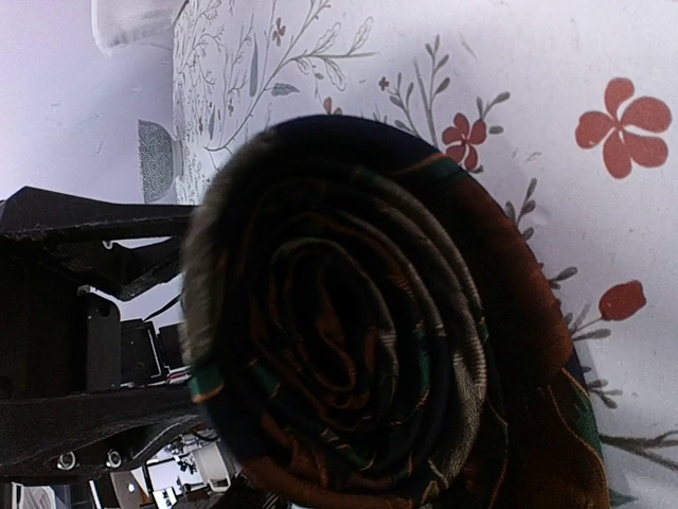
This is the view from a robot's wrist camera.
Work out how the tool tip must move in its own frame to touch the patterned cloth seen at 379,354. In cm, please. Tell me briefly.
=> 0.7 cm to the right, 3.4 cm up and 0.2 cm back to get there.
